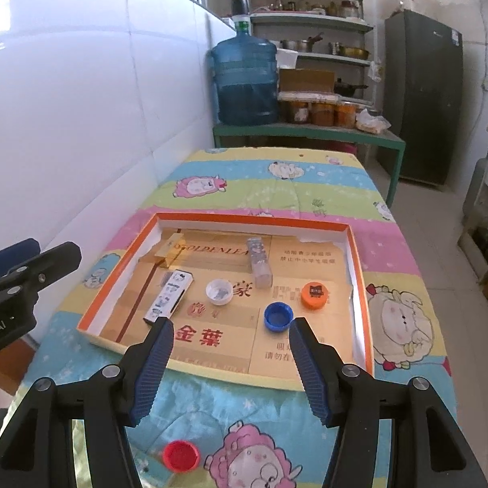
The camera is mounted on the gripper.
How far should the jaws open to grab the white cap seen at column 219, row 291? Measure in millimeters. roughly 32 millimeters
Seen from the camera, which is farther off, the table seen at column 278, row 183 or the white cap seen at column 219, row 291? the table
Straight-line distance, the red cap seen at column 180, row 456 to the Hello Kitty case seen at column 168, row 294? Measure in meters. roughly 0.178 meters
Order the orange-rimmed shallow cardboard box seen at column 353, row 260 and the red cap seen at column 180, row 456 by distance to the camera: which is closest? the red cap
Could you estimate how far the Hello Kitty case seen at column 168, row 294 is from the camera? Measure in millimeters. roughly 280 millimeters
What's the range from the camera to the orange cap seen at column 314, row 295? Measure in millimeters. roughly 260 millimeters
